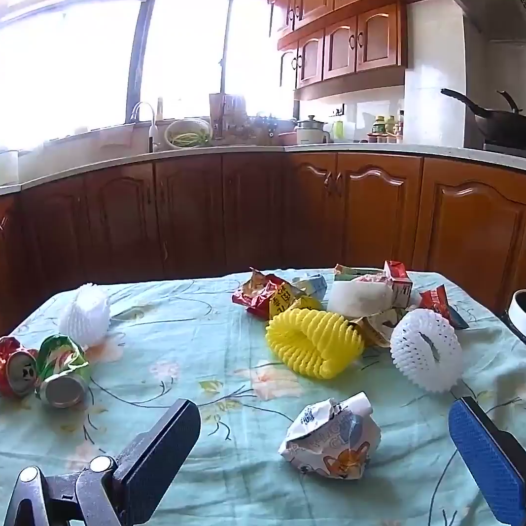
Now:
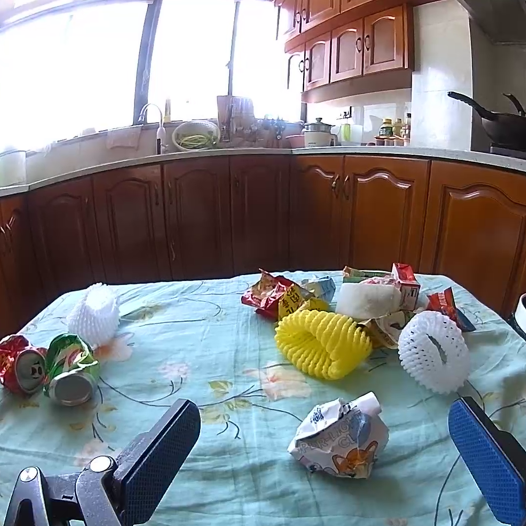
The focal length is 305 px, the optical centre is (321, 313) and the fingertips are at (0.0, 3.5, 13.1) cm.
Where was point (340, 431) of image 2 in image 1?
[331, 432]
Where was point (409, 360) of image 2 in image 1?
[402, 358]
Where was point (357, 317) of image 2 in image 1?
[349, 315]
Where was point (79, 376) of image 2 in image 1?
[69, 378]
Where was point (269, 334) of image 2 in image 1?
[260, 333]
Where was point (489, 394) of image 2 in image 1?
[483, 392]
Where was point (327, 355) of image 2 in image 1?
[318, 354]
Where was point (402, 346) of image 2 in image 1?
[394, 345]
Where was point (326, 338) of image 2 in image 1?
[317, 337]
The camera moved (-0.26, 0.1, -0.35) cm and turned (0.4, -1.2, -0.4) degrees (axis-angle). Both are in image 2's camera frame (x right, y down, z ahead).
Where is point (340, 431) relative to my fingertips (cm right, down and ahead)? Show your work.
Match in image 1: (331, 432)
Lens distortion: small
Corrected for the turn = (331, 432) rotated by (-0.4, 1.2, 0.4) degrees = (337, 435)
Parallax in y = 435 - 431 = 4 px, too small to triangulate
Depth ~ 19.8 cm
Right of the camera ~ 1.3 cm
Down from the camera ~ 8.1 cm
From the fingertips = (right, down, depth) - fingertips = (1.3, 8.1, 19.8) - (0.0, 3.5, 13.1) = (1.3, 4.6, 6.7) cm
Would closing now pinch that exact spot? no
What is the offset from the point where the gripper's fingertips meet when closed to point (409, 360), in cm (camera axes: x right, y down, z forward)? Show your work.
Match in image 1: (402, 358)
Lens distortion: small
Corrected for the turn = (402, 358) rotated by (-0.4, 1.2, 0.4) degrees = (409, 361)
Parallax in y = 361 - 360 = 1 px, too small to triangulate
Depth ~ 28.6 cm
Right of the camera ~ 8.6 cm
Down from the camera ~ 4.5 cm
From the fingertips = (right, down, depth) - fingertips = (8.6, 4.5, 28.6) - (0.0, 3.5, 13.1) = (8.6, 1.0, 15.5) cm
Would closing now pinch that exact spot? no
